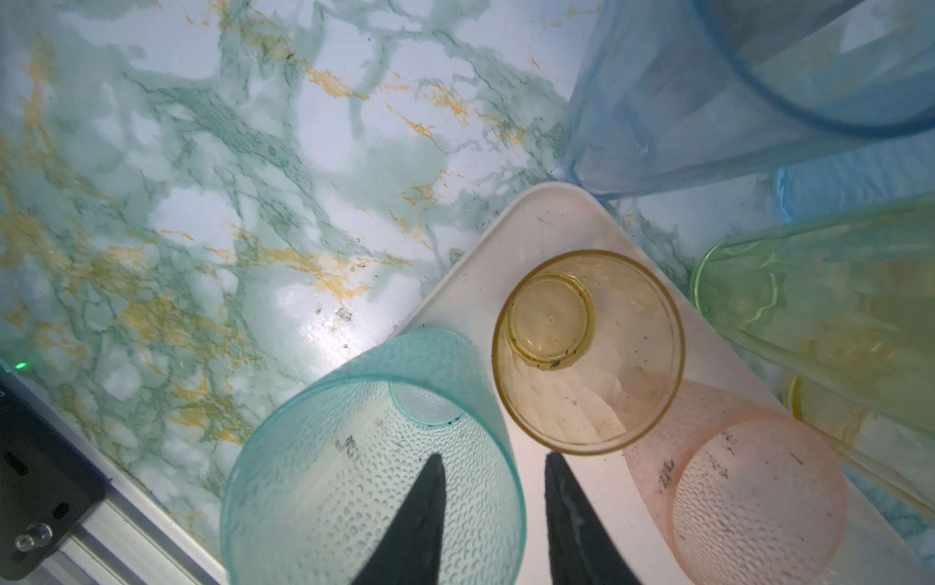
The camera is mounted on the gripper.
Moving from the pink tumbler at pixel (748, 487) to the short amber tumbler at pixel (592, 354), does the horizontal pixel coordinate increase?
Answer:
No
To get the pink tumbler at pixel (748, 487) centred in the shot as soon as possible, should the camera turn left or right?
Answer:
Right
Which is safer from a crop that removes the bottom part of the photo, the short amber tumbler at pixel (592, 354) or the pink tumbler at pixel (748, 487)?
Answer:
The short amber tumbler
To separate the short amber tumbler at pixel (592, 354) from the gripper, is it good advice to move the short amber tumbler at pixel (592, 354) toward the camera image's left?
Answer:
No
